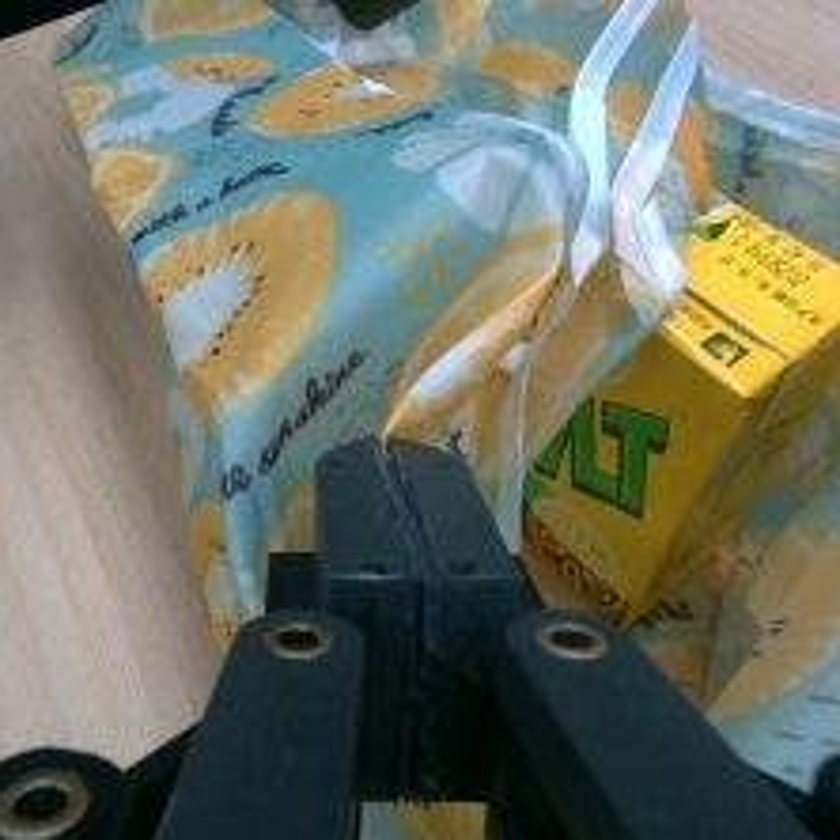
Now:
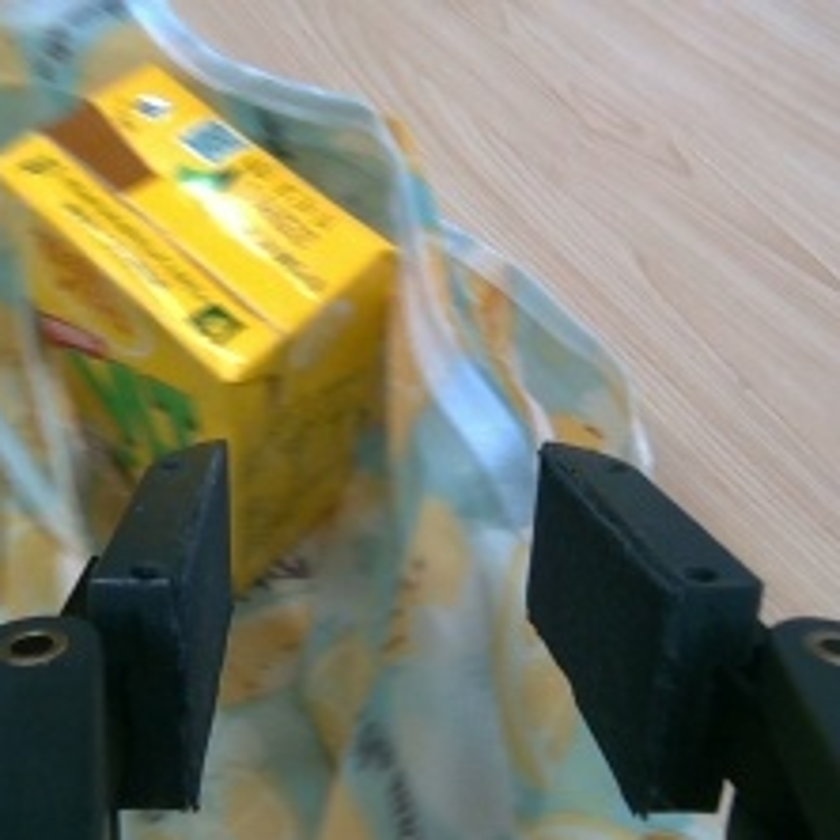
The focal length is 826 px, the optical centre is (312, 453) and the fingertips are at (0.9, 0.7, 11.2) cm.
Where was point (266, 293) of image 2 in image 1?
[768, 323]
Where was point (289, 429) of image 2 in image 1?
[734, 460]
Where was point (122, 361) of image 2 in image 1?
[590, 388]
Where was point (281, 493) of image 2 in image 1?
[703, 525]
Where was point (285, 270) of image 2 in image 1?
[782, 305]
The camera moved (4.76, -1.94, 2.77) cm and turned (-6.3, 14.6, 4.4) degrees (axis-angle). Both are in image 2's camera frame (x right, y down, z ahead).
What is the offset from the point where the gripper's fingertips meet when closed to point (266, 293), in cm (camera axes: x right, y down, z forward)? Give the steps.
In image 1: (768, 323)
Lens distortion: small
Corrected for the turn = (768, 323) rotated by (6.3, -14.6, -4.4) degrees = (517, 220)
Parallax in x = 517 - 266 = 251 px
Pixels from centre = 517 - 312 = 205 px
Depth = (focal length · move right - pixels from centre · move ahead) / parallax = (826 · 4.76 - 205 · 2.77) / 251 = (3931.76 - 567.85) / 251 = 3363.91 / 251 = 13.4 cm
Right of the camera = (x - centre x) · depth / focal length = (266 - 312) · 13.4 / 826 = -0.7 cm
Down from the camera = (y - centre y) · depth / focal length = (293 - 453) · 13.4 / 826 = -2.6 cm
From the fingertips = (right, down, depth) - fingertips = (-0.7, -2.6, 13.4) - (0.9, 0.7, 11.2) = (-1.6, -3.3, 2.2) cm
Between the fingers? no
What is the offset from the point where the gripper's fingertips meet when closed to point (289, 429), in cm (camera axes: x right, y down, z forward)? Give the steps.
In image 1: (734, 460)
Lens distortion: small
Corrected for the turn = (734, 460) rotated by (6.3, -14.6, -4.4) degrees = (492, 350)
Parallax in x = 492 - 289 = 203 px
Pixels from centre = 492 - 312 = 180 px
Depth = (focal length · move right - pixels from centre · move ahead) / parallax = (826 · 4.76 - 180 · 2.77) / 203 = (3931.76 - 498.6) / 203 = 3433.16 / 203 = 16.9 cm
Right of the camera = (x - centre x) · depth / focal length = (289 - 312) · 16.9 / 826 = -0.5 cm
Down from the camera = (y - centre y) · depth / focal length = (429 - 453) · 16.9 / 826 = -0.5 cm
From the fingertips = (right, down, depth) - fingertips = (-0.5, -0.5, 16.9) - (0.9, 0.7, 11.2) = (-1.4, -1.2, 5.7) cm
Between the fingers? no
